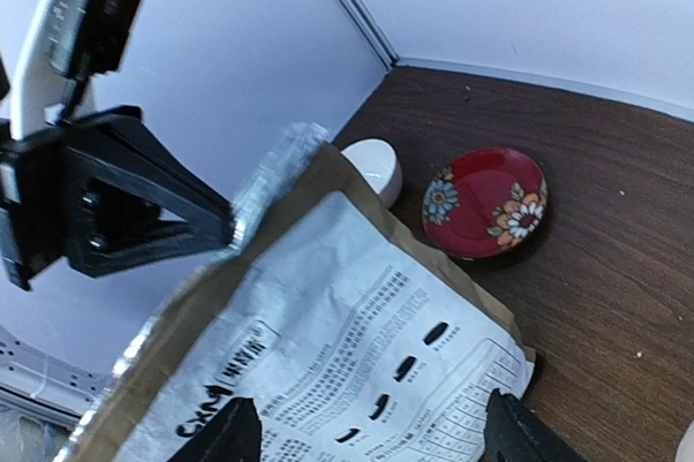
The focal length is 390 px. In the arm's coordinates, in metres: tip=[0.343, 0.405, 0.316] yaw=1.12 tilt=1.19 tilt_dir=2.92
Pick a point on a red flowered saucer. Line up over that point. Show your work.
Red flowered saucer: pixel (487, 201)
Where the gripper would land: (535, 453)
Error right in the picture ≈ 0.007 m (measured in the arm's xy plane; from this camera angle, the point appears left of the landing spot)
Error up in the picture ≈ 0.289 m
Picture right, in the arm's axes = (cos(yaw), sin(yaw)) = (cos(1.12), sin(1.12)) = (0.436, 0.900)
Picture up, in the arm's axes = (-sin(yaw), cos(yaw)) = (-0.900, 0.436)
Move = error right · picture right + error up · picture up = 0.007 · (0.436, 0.900) + 0.289 · (-0.900, 0.436) = (-0.257, 0.132) m
Target = tip + move = (0.343, 0.405) + (-0.257, 0.132) = (0.086, 0.537) m
Distance to move = √((-0.257)² + 0.132²) = 0.289 m
Lined up already (within 0.02 m)? 0.289 ≥ 0.02, so no
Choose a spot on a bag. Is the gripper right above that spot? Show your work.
Bag: pixel (368, 350)
Where the gripper would land: (535, 453)
Error right in the picture ≈ -0.051 m
Error up in the picture ≈ 0.057 m
Picture right, in the arm's axes = (cos(yaw), sin(yaw)) = (cos(1.12), sin(1.12)) = (0.436, 0.900)
Picture up, in the arm's axes = (-sin(yaw), cos(yaw)) = (-0.900, 0.436)
Move = error right · picture right + error up · picture up = -0.051 · (0.436, 0.900) + 0.057 · (-0.900, 0.436) = (-0.074, -0.021) m
Target = tip + move = (0.343, 0.405) + (-0.074, -0.021) = (0.269, 0.384) m
Distance to move = √((-0.074)² + (-0.021)²) = 0.077 m
Lined up (within 0.02 m)? 0.077 ≥ 0.02, so no
